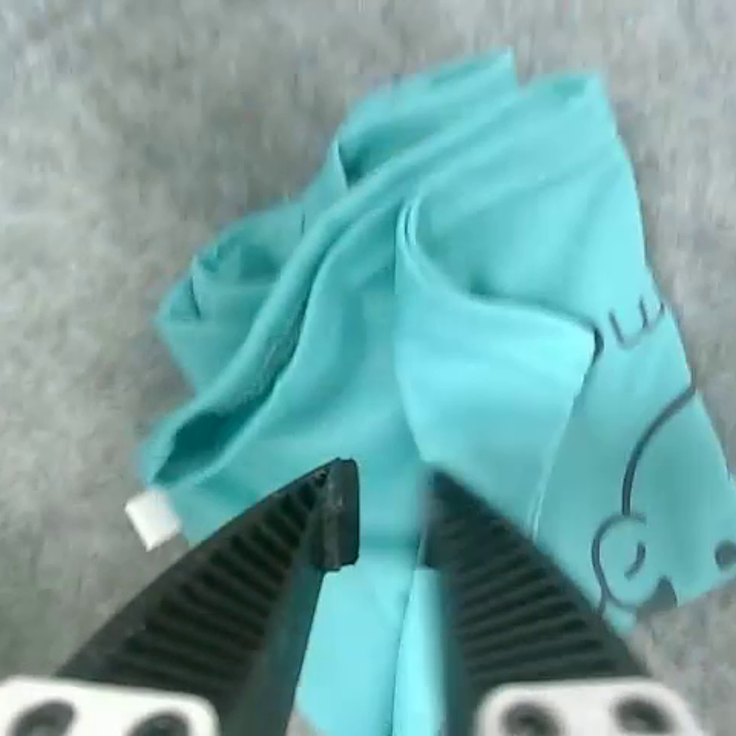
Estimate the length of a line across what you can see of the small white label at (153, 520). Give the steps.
Real size ~ 1.8 cm
Endpoints: (139, 493), (165, 541)
Size in the image = sqrt((165 - 139)**2 + (541 - 493)**2) = 55 px
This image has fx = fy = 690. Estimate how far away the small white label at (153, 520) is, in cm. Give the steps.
Depth = focal length * real size / size in the image = 690 * 1.8 / 55 = 22.6 cm
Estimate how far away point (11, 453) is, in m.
0.217
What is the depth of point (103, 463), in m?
0.219
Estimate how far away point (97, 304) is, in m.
0.212
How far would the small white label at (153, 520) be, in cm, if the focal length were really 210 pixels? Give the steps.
Depth = focal length * real size / size in the image = 210 * 1.8 / 55 = 6.9 cm
